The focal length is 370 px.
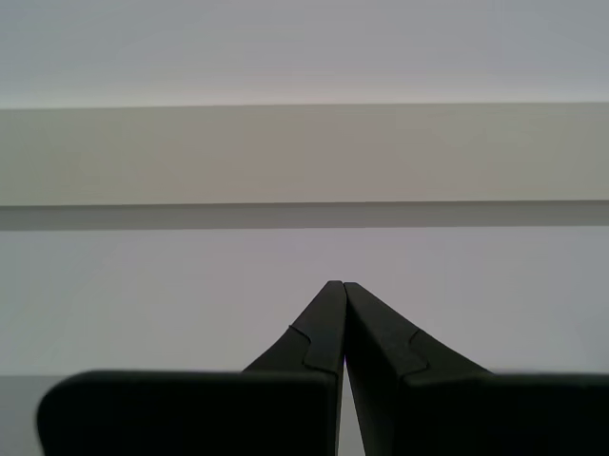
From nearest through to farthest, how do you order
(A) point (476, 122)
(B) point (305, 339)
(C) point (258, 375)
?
(C) point (258, 375) < (B) point (305, 339) < (A) point (476, 122)

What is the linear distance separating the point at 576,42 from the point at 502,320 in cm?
35.4

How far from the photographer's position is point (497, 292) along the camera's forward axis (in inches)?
19.99

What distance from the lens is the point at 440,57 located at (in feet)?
1.329

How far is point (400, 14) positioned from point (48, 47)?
15.83 inches

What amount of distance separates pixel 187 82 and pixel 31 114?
18.6cm

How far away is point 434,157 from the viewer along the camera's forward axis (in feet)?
1.388

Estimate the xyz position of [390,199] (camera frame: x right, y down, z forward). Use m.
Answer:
(0.096, -0.036, 0.443)

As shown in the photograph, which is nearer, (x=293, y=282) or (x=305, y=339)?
(x=305, y=339)

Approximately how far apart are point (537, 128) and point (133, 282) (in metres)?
0.557

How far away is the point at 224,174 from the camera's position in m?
0.441

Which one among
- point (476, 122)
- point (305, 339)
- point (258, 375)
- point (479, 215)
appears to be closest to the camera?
point (258, 375)

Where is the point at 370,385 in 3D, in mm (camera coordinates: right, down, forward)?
(12, 31, 74)

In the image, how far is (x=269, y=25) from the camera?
40.4 centimetres

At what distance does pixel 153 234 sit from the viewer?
0.512m

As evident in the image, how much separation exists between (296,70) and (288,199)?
14.9 centimetres

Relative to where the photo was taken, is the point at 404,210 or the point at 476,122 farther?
the point at 404,210

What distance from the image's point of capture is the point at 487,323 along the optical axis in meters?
0.519

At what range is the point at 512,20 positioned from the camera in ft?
1.285

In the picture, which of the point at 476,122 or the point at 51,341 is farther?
the point at 51,341

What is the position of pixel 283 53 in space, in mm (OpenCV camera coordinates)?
(-31, -199, 412)

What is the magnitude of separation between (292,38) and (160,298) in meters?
0.392

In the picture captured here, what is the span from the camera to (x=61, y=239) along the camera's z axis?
519 mm
